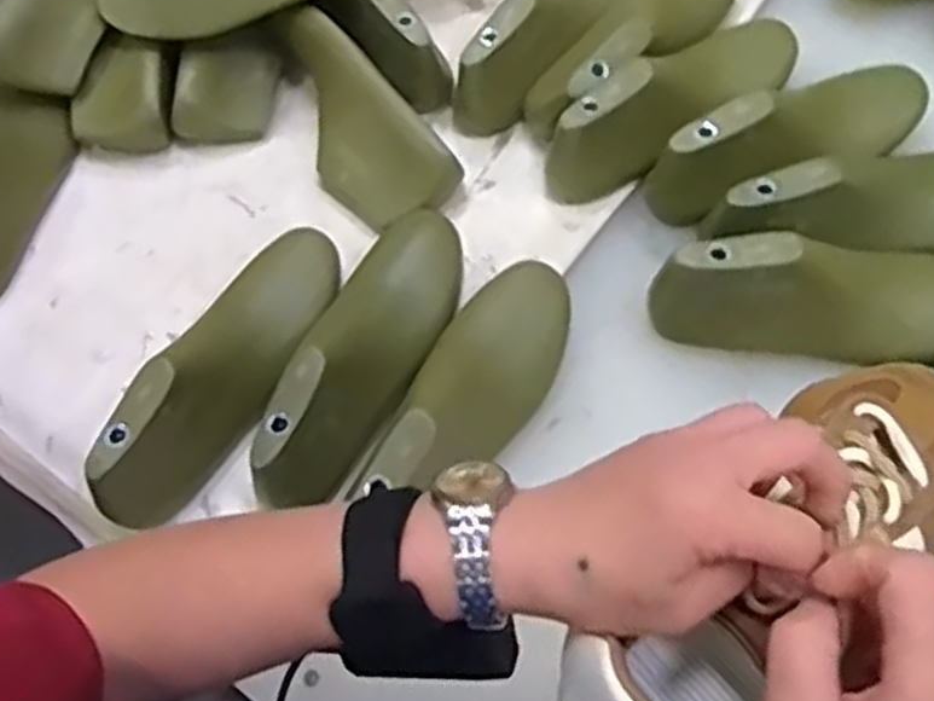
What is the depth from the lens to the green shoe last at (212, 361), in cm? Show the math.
Edge pixels: (328, 237), (104, 515)
Physical size across the view ≈ 24.9 cm
Apparent size = √((328 - 104)² + (515 - 237)²) = 357 px
Focal length ≈ 940 px
Distance from the camera = focal length × physical size / apparent size = 940 × 24.9 / 357 = 65.6 cm
